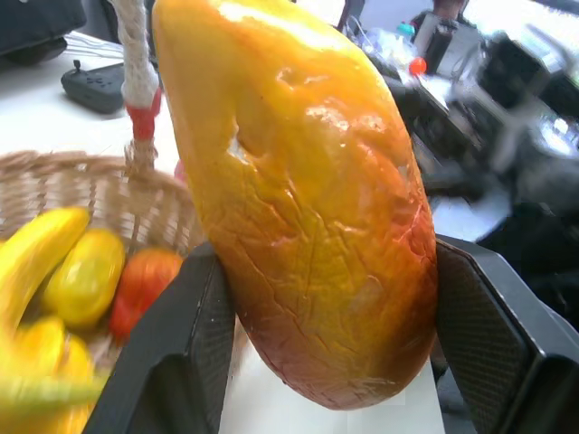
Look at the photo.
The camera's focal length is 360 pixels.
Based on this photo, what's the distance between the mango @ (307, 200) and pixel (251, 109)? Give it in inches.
0.8 inches

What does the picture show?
A dark gripper holds a shiny yellow-orange fruit-shaped object above a white surface, next to a wicker basket of fruit.

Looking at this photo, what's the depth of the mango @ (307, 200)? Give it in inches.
2.6 inches

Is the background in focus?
No, it's blurry.

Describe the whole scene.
A dark two-fingered gripper holds a glossy yellow-orange object that looks like a mango, possibly a fake one. On the left, a wicker basket holds yellow and red fruit, with a pale rope bearing a red band at its edge. Behind them are a white surface with black items on it and a blurry, cluttered background.

